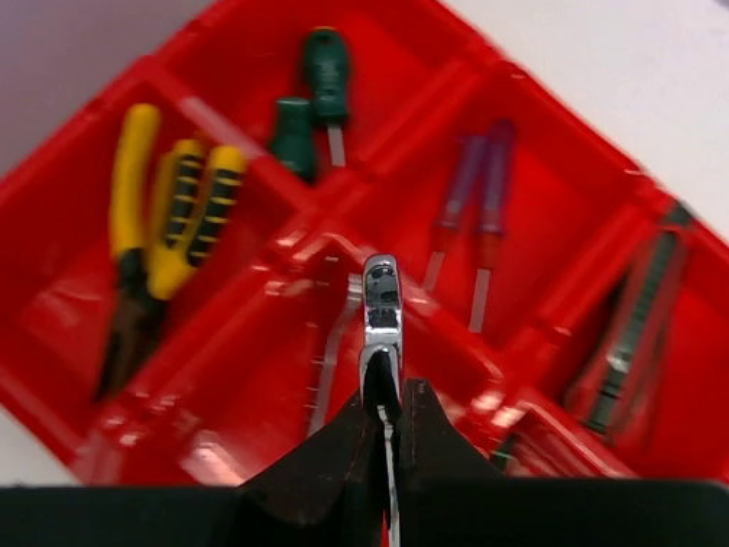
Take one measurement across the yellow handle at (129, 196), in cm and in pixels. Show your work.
Physical size ≈ 7.4 cm
Edges: (122, 253), (141, 104)
Apparent size = √((141 - 122)² + (253 - 104)²) = 150 px
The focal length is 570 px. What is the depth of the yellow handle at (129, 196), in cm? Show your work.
Distance from the camera = focal length · physical size / apparent size = 570 · 7.4 / 150 = 28.1 cm
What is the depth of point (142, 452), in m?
0.255
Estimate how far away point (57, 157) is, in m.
0.260
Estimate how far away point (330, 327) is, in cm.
32.7
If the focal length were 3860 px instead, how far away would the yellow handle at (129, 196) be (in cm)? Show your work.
Distance from the camera = focal length · physical size / apparent size = 3860 · 7.4 / 150 = 190.4 cm
